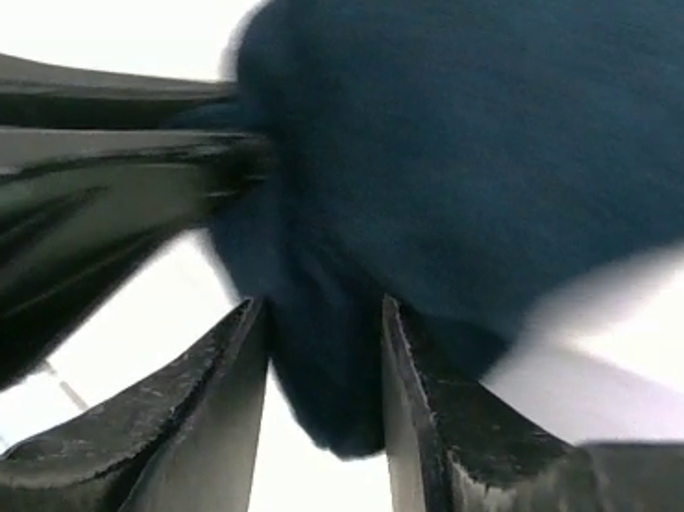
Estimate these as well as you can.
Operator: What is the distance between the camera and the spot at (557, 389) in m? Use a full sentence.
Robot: The photo places the spot at (557, 389) at a depth of 0.132 m.
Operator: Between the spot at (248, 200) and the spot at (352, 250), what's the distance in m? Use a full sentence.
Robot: The actual distance between the spot at (248, 200) and the spot at (352, 250) is close to 0.030 m.
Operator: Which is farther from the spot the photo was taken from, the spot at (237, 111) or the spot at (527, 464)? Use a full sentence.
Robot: Between the spot at (237, 111) and the spot at (527, 464), the more distant from the lens is the spot at (237, 111).
